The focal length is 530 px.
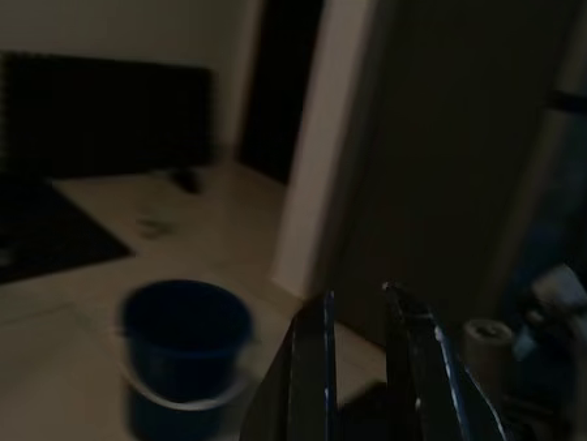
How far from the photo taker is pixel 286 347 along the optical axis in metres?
0.094

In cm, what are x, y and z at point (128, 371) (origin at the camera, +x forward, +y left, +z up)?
(109.7, 33.6, -30.6)

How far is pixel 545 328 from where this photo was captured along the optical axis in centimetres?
27.1

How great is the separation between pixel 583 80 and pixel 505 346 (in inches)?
41.03

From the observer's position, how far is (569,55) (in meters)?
1.106

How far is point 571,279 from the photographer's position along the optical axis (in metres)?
0.284

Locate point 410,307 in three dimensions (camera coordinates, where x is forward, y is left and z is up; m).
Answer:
(0.103, -0.023, -0.017)

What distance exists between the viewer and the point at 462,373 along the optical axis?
0.087 meters

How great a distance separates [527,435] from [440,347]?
0.238m

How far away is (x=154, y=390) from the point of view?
1.067 metres

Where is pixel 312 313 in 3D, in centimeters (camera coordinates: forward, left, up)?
(10.3, -0.4, -1.8)

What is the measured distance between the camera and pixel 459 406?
0.081 m

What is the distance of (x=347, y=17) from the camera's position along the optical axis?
4.391 feet

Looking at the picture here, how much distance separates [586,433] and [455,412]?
243mm

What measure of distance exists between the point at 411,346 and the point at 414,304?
0.048ft

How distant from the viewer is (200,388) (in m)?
1.067
